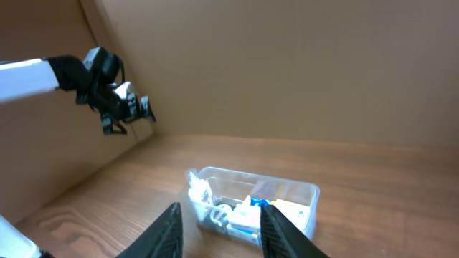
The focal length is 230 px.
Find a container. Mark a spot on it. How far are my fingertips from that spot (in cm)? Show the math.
Where the fingertips would meet: pixel (226, 213), depth: about 9.5 cm
Container: pixel (228, 194), depth: about 67.7 cm
Ahead = object depth - fingertip depth = 67.7 - 9.5 = 58.2 cm
Right of the fingertips: about 0.4 cm
Down from the fingertips: about 15.9 cm
Distance = sqrt(ahead^2 + right^2 + down^2) = sqrt(58.2^2 + 0.4^2 + 15.9^2) = 60.3 cm
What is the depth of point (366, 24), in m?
0.60
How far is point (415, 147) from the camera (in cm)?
68.6
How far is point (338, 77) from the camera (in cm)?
70.6
